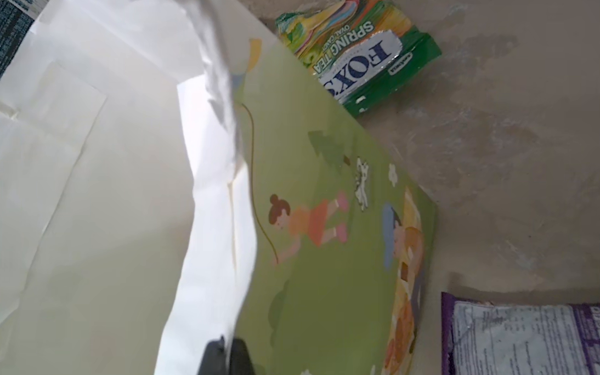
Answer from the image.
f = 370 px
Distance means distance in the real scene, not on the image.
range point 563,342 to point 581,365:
11 millimetres.
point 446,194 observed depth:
314 millimetres.
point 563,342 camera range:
233 millimetres.
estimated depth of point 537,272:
273 millimetres.
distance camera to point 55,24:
166 millimetres.
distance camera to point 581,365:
226 millimetres.
